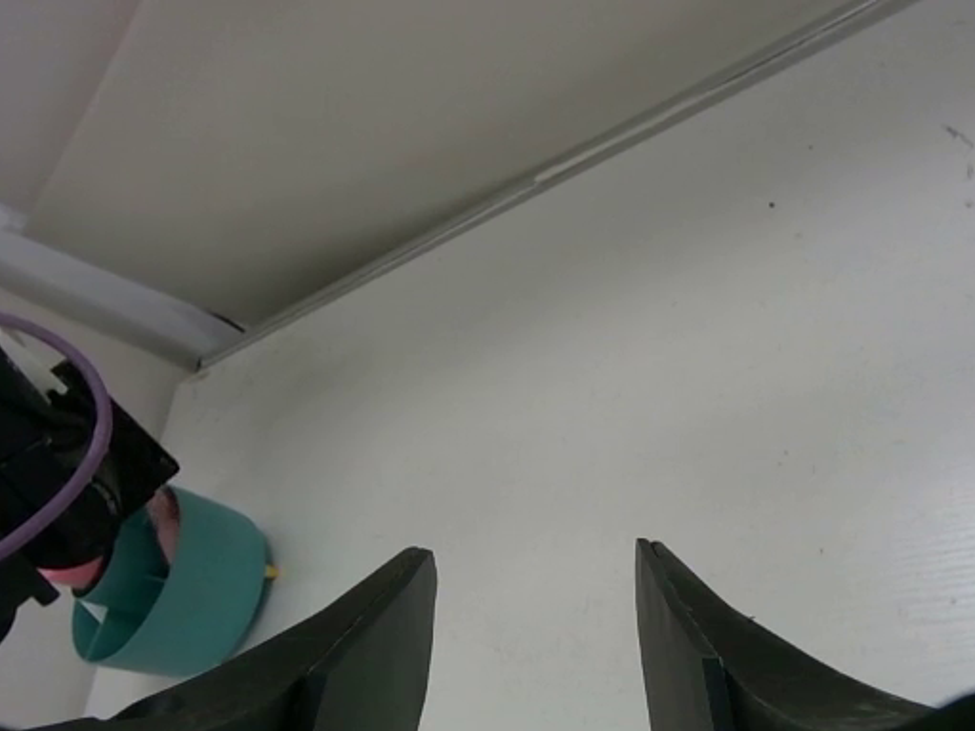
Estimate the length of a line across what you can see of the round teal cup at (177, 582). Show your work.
Real size: about 13.6 cm
Edge pixels: (134, 669), (217, 503)
Apparent size = sqrt((217 - 134)^2 + (669 - 503)^2) = 186 px
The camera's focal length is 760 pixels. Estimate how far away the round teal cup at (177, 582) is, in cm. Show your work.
Distance from the camera = focal length * real size / apparent size = 760 * 13.6 / 186 = 55.6 cm
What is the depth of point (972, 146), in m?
0.41
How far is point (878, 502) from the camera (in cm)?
36.6
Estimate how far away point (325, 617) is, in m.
0.10
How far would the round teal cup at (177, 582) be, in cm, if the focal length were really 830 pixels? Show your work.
Distance from the camera = focal length * real size / apparent size = 830 * 13.6 / 186 = 60.7 cm
